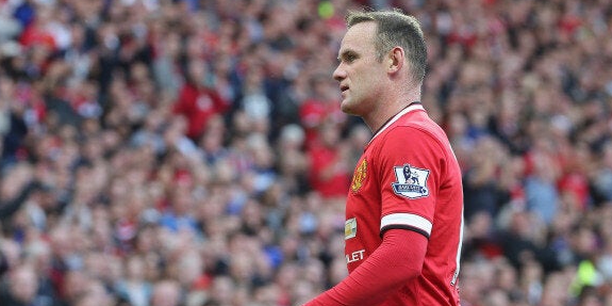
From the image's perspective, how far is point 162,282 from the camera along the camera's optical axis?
66.1ft

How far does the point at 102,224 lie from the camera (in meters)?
20.9

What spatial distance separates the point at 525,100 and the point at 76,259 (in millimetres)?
14395

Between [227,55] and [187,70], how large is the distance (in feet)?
4.35

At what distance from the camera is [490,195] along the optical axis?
1078 inches

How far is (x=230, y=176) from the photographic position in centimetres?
2412

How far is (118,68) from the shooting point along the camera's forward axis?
26273 mm

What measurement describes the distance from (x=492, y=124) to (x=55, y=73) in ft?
27.9

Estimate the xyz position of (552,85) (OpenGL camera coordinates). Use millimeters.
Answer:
(3689, 1002, -34765)

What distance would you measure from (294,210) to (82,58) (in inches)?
124

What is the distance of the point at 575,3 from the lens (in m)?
40.3

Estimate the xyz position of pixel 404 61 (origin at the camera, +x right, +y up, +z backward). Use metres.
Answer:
(0.37, 0.34, -8.63)

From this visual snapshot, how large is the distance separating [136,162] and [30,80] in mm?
1497

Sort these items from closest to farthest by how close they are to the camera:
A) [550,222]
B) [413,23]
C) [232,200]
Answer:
[413,23] < [232,200] < [550,222]

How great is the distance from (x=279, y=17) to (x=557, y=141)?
409 centimetres

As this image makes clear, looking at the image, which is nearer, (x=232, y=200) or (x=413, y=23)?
(x=413, y=23)

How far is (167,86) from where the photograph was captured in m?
26.8

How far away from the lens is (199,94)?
2698 cm

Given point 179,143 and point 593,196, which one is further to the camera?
point 593,196

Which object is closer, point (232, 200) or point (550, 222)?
point (232, 200)

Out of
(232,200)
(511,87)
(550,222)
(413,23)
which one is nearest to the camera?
(413,23)

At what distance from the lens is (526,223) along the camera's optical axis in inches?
1059

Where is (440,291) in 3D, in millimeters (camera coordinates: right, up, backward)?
(481, -496, -8338)
